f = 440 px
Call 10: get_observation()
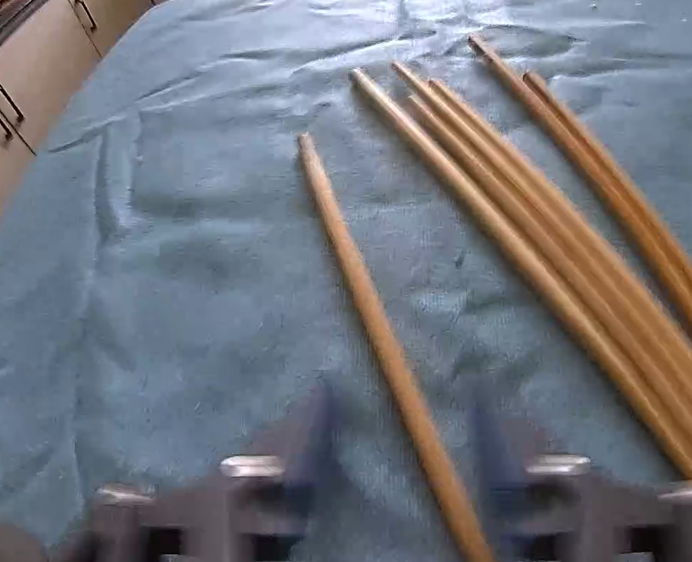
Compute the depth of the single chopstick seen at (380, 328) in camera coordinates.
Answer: About 139 mm
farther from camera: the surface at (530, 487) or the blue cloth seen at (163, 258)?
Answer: The blue cloth seen at (163, 258)
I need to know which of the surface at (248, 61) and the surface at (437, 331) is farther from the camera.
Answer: The surface at (248, 61)
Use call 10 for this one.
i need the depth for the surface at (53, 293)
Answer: About 186 mm
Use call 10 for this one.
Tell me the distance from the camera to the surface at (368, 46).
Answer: About 227 mm
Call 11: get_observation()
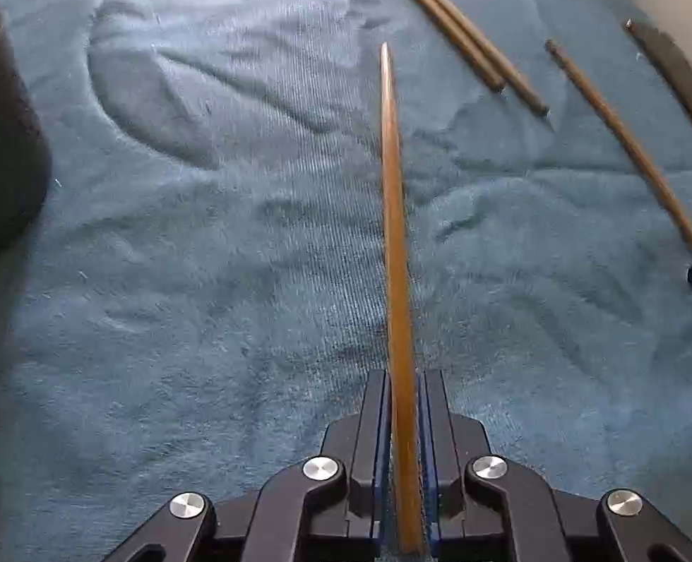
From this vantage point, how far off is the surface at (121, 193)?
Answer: About 159 mm
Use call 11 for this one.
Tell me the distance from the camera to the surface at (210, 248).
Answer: About 157 mm
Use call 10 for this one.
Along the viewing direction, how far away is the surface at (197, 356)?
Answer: About 151 mm
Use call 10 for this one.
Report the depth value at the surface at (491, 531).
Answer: About 102 mm
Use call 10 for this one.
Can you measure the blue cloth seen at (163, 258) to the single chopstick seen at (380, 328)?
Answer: About 102 mm
